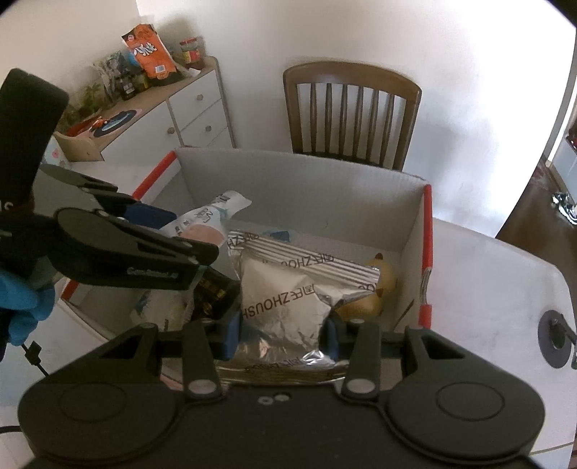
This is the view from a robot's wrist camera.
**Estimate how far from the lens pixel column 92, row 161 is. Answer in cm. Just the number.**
53.6

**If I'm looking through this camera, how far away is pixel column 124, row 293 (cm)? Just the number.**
24.7

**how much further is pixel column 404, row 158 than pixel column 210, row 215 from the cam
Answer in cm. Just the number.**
59.6

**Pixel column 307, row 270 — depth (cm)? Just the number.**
14.1

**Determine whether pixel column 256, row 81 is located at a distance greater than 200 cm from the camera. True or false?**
False

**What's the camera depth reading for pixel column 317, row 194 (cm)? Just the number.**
27.1

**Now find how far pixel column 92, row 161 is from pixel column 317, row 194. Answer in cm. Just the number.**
60.6

